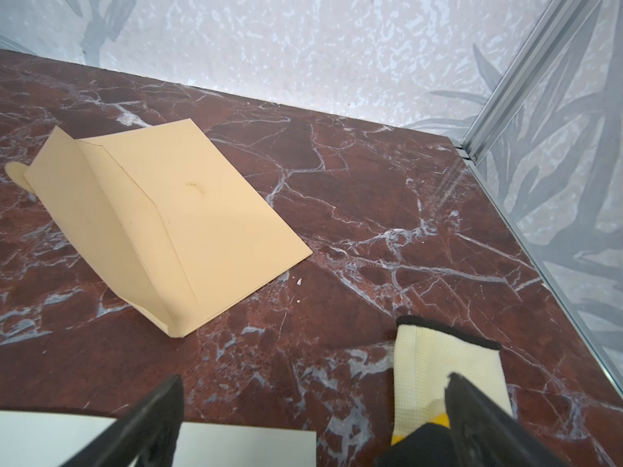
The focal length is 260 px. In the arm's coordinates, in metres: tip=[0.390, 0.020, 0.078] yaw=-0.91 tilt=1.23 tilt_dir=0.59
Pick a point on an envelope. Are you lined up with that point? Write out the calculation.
Envelope: pixel (172, 227)
Where the gripper would land if lowered straight down: (291, 425)
Gap right in the picture: about -0.103 m
Gap up in the picture: about 0.118 m
Picture right, in the arm's axes = (cos(yaw), sin(yaw)) = (cos(-0.91), sin(-0.91)) = (0.614, -0.790)
Picture up, in the arm's axes = (-sin(yaw), cos(yaw)) = (0.790, 0.614)
Move = gap right * picture right + gap up * picture up = -0.103 * (0.614, -0.790) + 0.118 * (0.790, 0.614) = (0.030, 0.154) m
New position = tip + move = (0.390, 0.020) + (0.030, 0.154) = (0.420, 0.174) m
Length of the move = sqrt(0.030^2 + 0.154^2) = 0.157 m
Lined up (within 0.02 m)? 0.157 >= 0.02, so no
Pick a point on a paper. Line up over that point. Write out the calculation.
Paper: pixel (6, 429)
Where the gripper would land if lowered straight down: (291, 425)
Gap right in the picture: about -0.133 m
Gap up in the picture: about -0.007 m
Picture right, in the arm's axes = (cos(yaw), sin(yaw)) = (cos(-0.91), sin(-0.91)) = (0.614, -0.790)
Picture up, in the arm's axes = (-sin(yaw), cos(yaw)) = (0.790, 0.614)
Move = gap right * picture right + gap up * picture up = -0.133 * (0.614, -0.790) + (-0.007) * (0.790, 0.614) = (-0.087, 0.101) m
New position = tip + move = (0.390, 0.020) + (-0.087, 0.101) = (0.303, 0.121) m
Length of the move = sqrt((-0.087)^2 + 0.101^2) = 0.133 m
Lined up already (within 0.02 m)? 0.133 >= 0.02, so no
